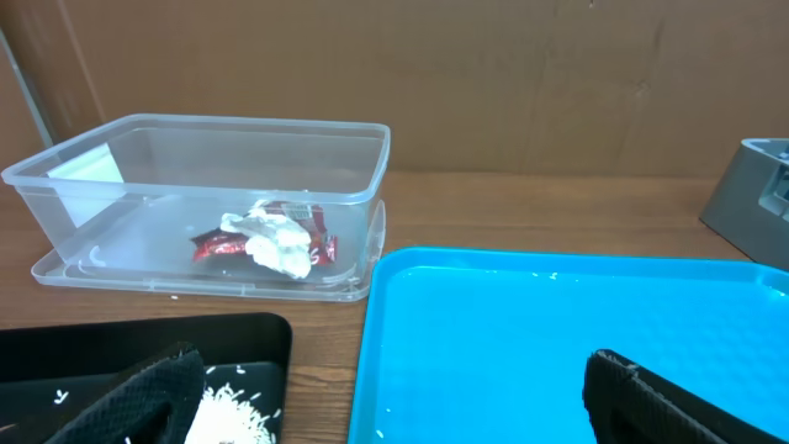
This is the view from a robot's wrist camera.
(1) is the gripper right of the red wrapper @ 223,244
Return a boolean.
Solution: True
(2) What is the depth gap between the gripper fingertips and the red wrapper @ 223,244, along the approach direction only (cm)? No need to be exact. Reply in plain English.
Solution: The gripper's remaining advance to be level with the red wrapper @ 223,244 is 23 cm.
